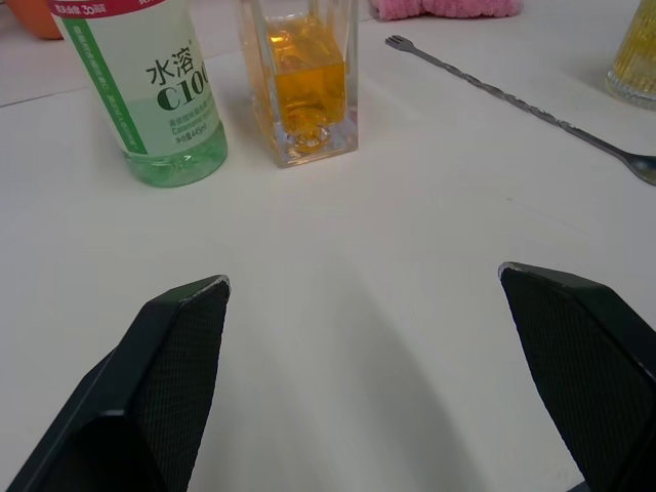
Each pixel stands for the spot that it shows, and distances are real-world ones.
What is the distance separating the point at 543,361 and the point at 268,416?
0.10 metres

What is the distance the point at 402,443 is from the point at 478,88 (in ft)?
0.85

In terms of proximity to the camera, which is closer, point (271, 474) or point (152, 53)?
point (271, 474)

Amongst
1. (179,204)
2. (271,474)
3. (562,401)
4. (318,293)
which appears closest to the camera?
(562,401)

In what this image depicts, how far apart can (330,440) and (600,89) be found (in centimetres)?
30.1

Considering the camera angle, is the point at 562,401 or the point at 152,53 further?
the point at 152,53

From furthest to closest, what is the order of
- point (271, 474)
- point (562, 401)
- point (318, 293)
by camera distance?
point (318, 293), point (271, 474), point (562, 401)

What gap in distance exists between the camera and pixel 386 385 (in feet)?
0.50

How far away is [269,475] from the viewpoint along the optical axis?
13.2 centimetres

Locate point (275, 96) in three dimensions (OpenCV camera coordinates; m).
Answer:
(-0.028, -0.082, 0.222)

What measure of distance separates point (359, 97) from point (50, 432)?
285mm

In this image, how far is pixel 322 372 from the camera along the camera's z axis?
6.17 inches

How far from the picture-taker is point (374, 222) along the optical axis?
210mm

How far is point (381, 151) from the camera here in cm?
25.2

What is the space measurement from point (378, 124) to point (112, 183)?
17.5 centimetres

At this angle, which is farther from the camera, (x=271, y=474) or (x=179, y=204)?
(x=179, y=204)

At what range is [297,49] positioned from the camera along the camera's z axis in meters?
0.22

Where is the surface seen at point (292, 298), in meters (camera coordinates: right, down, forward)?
(-0.015, 0.024, 0.182)

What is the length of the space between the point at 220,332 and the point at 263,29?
0.566 ft

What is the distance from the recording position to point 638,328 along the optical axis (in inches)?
2.55

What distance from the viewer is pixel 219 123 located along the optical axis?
0.24m

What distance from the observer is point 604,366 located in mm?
65

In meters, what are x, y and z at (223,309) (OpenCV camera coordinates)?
(-0.025, 0.015, 0.097)
